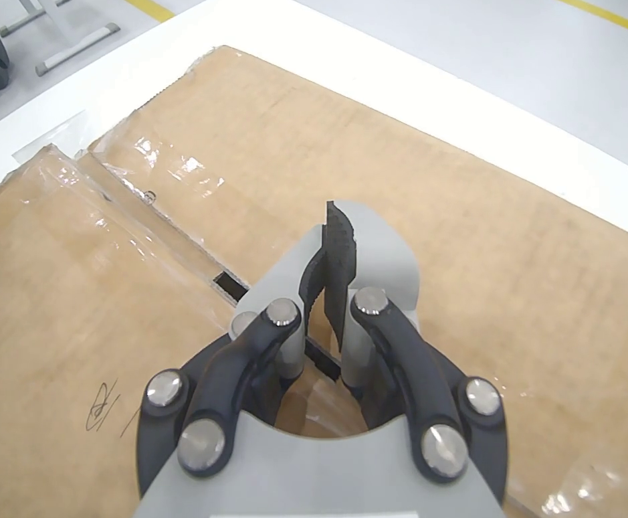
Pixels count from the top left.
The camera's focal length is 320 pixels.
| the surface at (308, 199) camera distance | 6 in. |
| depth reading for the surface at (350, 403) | 4 in. |
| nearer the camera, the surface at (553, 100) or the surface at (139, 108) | The surface at (139, 108). |
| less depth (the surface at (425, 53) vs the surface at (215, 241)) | The surface at (215, 241). |
